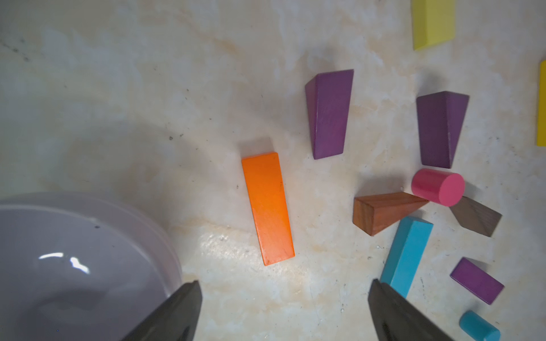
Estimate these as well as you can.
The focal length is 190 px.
If I stand where the camera is, which way do I move my hand to go from the teal bar located at (414,231) to the orange bar located at (262,166), left or right? Left
If the robot must leave behind whichever item appears nearer the bottom of the photo, which of the orange bar located at (262,166) or the teal bar located at (414,231) does it take? The orange bar
If objects in the photo were listed from top to bottom, which of the teal bar located at (414,231) or the orange bar located at (262,166) would come later? The teal bar
Which side of the orange bar located at (262,166) would I tap, right or left as seen in the image, to move it farther from the teal bar located at (414,231)? Right
